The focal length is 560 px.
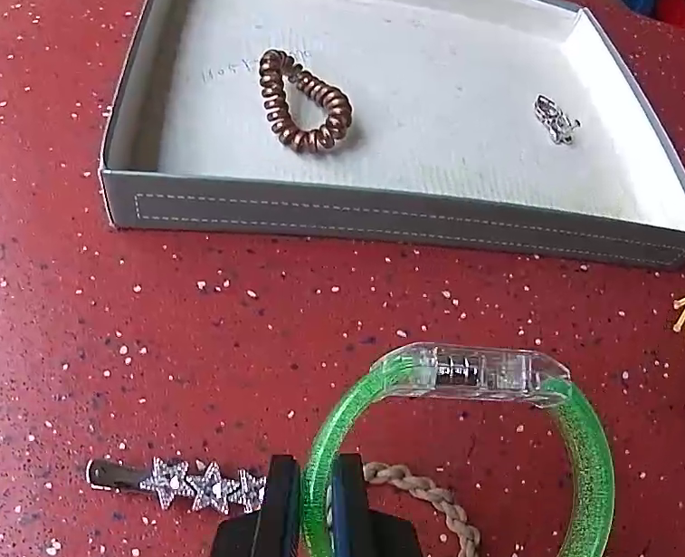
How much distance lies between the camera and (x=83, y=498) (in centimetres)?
15.9

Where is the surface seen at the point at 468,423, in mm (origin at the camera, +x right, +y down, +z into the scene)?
(48, 54, 203)

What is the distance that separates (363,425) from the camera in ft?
0.637

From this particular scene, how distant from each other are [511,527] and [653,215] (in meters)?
0.206

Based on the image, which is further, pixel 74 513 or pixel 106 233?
pixel 106 233

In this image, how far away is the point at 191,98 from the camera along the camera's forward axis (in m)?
0.258

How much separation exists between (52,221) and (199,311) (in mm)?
78

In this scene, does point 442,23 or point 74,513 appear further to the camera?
point 442,23

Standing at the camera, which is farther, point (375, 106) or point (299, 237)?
point (375, 106)

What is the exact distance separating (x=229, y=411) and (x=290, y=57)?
0.174m

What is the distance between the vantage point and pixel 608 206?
0.934 ft

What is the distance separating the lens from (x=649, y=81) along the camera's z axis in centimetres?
39.1

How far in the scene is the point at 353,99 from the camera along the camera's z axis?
0.279 meters

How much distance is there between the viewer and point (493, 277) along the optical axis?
24.2cm

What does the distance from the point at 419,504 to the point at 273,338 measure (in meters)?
0.081

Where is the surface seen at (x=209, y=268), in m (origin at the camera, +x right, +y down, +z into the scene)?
(-0.052, -0.004, 0.215)

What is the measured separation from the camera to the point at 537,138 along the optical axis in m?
0.298

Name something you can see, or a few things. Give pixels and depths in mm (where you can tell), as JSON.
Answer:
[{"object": "braided beige bracelet", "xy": [442, 503]}, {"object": "silver star hair clip", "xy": [204, 485], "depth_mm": 164}, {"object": "brown spiral hair tie", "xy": [303, 112]}, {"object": "green glitter bangle", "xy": [588, 488]}, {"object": "grey tray", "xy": [403, 221], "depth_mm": 224}]
